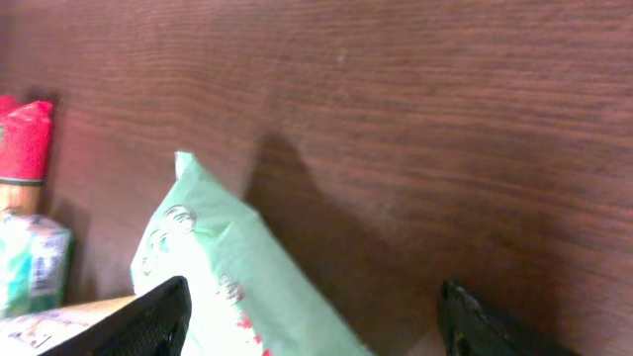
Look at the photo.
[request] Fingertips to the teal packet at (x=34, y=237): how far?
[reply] The teal packet at (x=34, y=237) lies roughly 23.6 cm from the fingertips.
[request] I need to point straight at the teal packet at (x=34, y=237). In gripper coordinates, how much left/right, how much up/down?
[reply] The in-plane displacement from the gripper axis to the teal packet at (x=34, y=237) amounts to 19.8 cm to the left and 6.1 cm down.
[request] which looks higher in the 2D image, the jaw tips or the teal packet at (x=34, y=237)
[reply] In the 2D image, the teal packet at (x=34, y=237) appears higher than the jaw tips.
